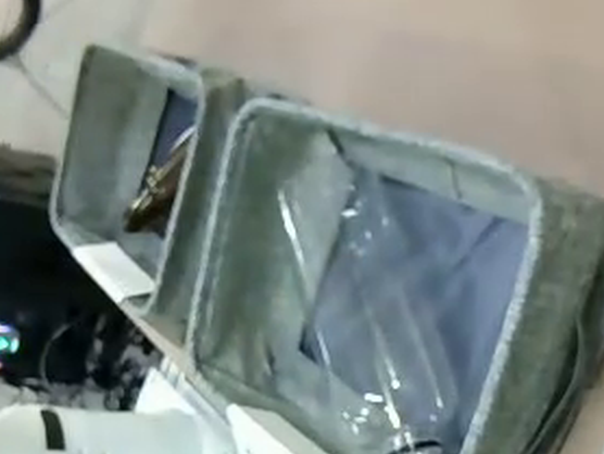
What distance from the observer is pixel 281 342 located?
649mm

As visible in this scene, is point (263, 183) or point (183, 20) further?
point (183, 20)

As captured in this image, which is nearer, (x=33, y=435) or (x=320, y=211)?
(x=320, y=211)

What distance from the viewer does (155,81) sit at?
86.0 cm

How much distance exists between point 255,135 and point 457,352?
0.707ft

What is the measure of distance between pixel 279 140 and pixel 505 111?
0.555 feet

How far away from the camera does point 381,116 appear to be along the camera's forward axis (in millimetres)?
639

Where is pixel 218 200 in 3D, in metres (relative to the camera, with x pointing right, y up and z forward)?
(-0.063, 0.020, 0.600)

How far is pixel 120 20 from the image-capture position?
202.3 centimetres

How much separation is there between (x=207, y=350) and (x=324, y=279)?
0.360 ft

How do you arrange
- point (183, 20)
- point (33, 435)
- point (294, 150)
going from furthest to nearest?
point (183, 20)
point (33, 435)
point (294, 150)

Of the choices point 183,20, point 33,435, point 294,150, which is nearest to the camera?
point 294,150

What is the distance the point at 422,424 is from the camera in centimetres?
53.4

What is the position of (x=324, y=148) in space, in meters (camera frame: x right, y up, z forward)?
(0.018, 0.062, 0.621)

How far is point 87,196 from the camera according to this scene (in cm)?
88.6

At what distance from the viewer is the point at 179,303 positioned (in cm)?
68.8

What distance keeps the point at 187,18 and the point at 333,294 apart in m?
0.463

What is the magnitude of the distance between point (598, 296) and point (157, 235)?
1.758ft

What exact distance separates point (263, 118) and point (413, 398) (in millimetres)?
228

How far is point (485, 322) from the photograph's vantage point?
1.692ft

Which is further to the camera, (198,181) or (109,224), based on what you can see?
(109,224)

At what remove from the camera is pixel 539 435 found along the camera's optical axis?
0.434 m

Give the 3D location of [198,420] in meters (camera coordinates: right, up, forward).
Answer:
(-0.127, -0.236, 0.950)
